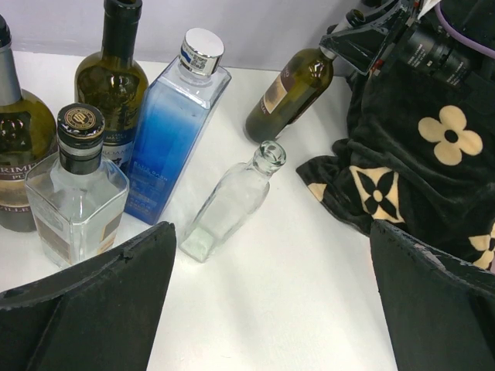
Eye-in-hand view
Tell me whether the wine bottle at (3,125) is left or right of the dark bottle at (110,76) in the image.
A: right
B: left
B
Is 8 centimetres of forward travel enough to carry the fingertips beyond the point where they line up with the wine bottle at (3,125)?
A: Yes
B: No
B
